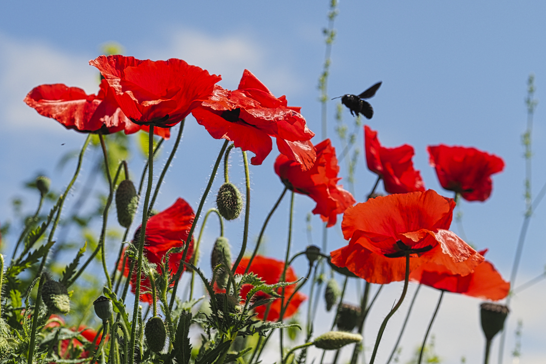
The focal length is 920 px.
What's the distance to the poppy seed pod at [335, 340] from the camera position, in metres? Reply in plain English.
Measured from the camera, the poppy seed pod at [335, 340] is 0.414 metres away.
How far is the black carpenter bee at [360, 103] beyond the red poppy flower at [402, 237] as seen from the camera, in metres? Reply in plain English.
Seen from the camera, the black carpenter bee at [360, 103] lies further off than the red poppy flower at [402, 237] by about 0.108 metres.
Looking at this photo, what's the depth of the curved stem at [193, 225], in metres? Reply in plain English.
The curved stem at [193, 225] appears at a camera distance of 0.390 metres.
What's the camera's distance to point [460, 157], in metres? Reply in plain English.
The camera depth at point [460, 157] is 0.677 metres.
